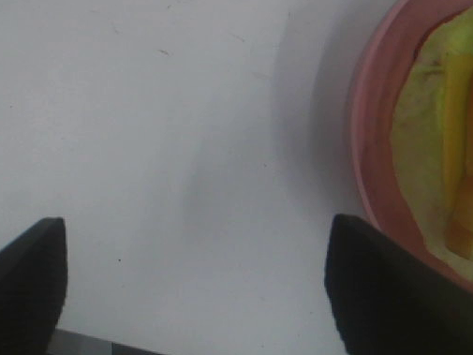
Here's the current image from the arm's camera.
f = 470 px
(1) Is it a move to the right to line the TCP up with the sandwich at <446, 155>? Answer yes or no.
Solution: Yes
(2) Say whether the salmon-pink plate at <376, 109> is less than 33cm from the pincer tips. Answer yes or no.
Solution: Yes
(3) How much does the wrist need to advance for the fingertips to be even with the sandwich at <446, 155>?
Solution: Approx. 11.3cm
